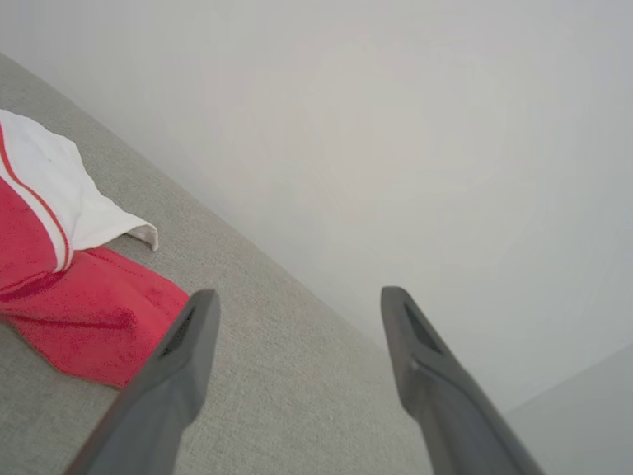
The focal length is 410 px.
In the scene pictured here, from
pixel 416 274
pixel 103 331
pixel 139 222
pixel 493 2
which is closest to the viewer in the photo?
pixel 103 331

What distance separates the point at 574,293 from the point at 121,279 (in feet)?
2.190

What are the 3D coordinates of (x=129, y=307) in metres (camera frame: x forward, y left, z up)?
(0.177, 0.083, -0.031)

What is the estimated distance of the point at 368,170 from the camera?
1.740ft

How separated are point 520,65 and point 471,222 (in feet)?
0.677

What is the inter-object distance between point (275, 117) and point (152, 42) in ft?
0.545

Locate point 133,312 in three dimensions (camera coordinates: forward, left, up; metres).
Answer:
(0.177, 0.082, -0.034)

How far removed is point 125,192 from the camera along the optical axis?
0.969 feet

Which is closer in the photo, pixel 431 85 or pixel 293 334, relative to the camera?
pixel 293 334

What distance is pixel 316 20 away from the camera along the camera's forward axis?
0.441 meters

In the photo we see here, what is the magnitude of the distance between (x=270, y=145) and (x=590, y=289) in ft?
1.762

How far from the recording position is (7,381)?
0.162 m

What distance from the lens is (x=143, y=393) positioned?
0.232 ft

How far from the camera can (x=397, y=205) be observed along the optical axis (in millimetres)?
555

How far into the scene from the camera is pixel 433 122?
1.633 ft

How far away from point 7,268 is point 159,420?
128 millimetres

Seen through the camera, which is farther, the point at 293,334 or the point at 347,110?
the point at 347,110

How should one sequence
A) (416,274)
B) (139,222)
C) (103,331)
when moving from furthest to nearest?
(416,274), (139,222), (103,331)

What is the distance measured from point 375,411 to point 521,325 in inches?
17.53

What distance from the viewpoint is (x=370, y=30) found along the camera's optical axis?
0.446 m

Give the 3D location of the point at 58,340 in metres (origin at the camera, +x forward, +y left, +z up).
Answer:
(0.174, 0.114, -0.045)

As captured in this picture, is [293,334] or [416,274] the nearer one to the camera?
[293,334]

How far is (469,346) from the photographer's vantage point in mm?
686
